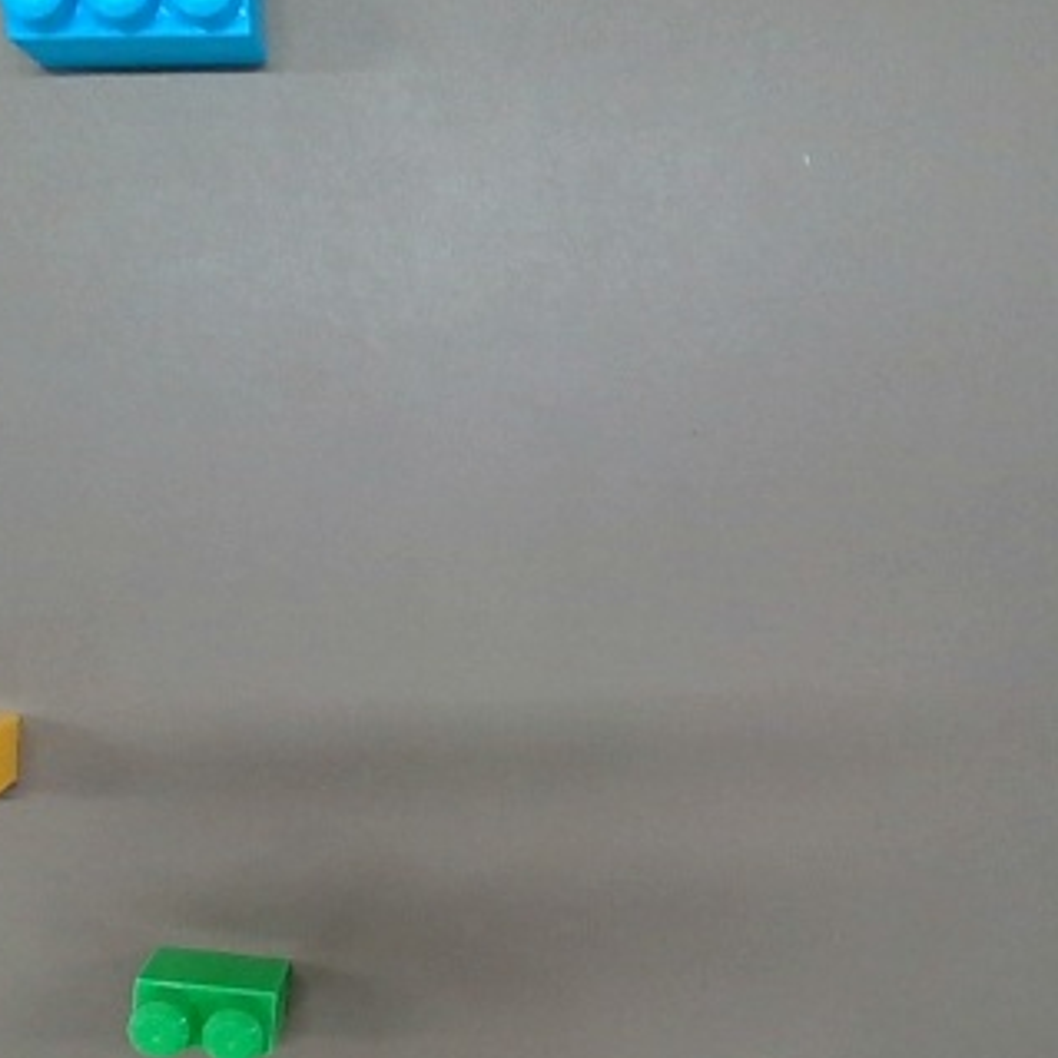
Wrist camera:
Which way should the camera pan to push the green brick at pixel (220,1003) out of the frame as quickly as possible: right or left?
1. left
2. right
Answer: 2. right
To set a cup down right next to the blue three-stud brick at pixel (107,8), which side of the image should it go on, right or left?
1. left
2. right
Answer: 1. left
